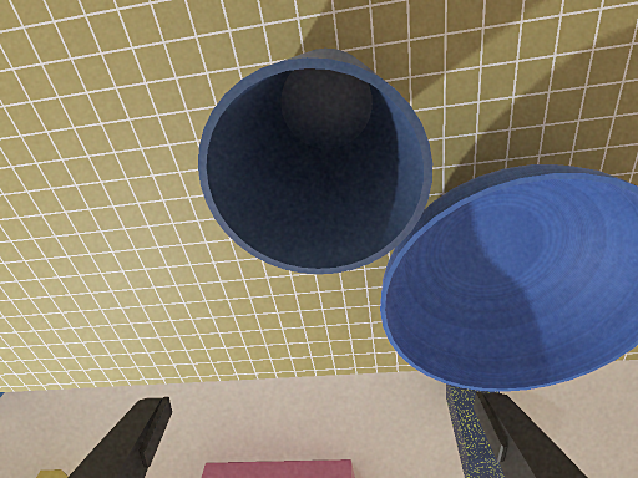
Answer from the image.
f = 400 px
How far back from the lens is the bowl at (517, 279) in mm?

284 mm

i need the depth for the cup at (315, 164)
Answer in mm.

224 mm

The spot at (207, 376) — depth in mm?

375 mm

